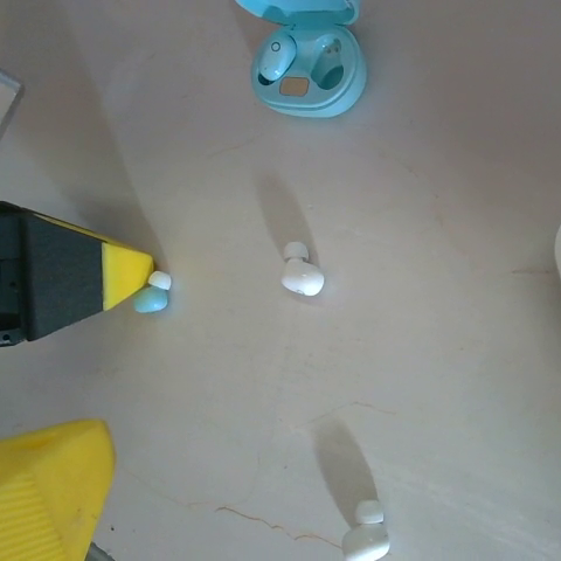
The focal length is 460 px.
- Please report the up or down distance, in the wrist camera image, between the gripper's pointing line and the open light-blue oval case located at (348, 82).
- Nudge it 2.4 in up.
- hmm, the light-blue earbud located at (147, 299)... left of my hand or right?
- Left, judging by the image.
- How far ahead, along the approach direction, is the open light-blue oval case located at (348, 82) from the gripper fingers?
- It's 5.8 in.
- How far must you still advance to be level with the light-blue earbud located at (147, 299)?
- Around 6.0 in forward.
